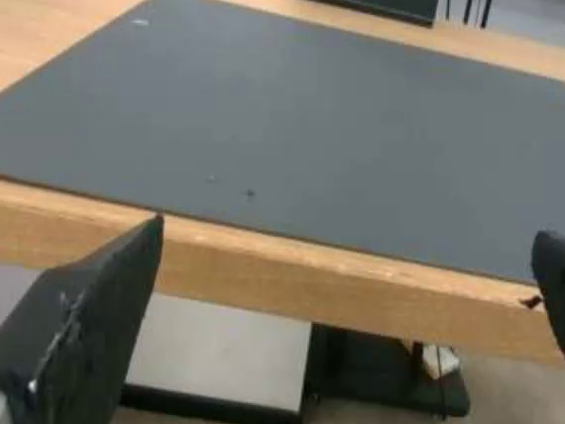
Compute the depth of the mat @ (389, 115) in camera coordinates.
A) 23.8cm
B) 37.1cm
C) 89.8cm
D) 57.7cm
B
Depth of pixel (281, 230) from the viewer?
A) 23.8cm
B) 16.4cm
A
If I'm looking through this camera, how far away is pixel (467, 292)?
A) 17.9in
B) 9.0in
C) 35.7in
B
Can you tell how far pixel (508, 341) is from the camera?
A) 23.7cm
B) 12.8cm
A
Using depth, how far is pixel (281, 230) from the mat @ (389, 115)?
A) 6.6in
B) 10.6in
A
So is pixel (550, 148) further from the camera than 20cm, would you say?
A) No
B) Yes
B
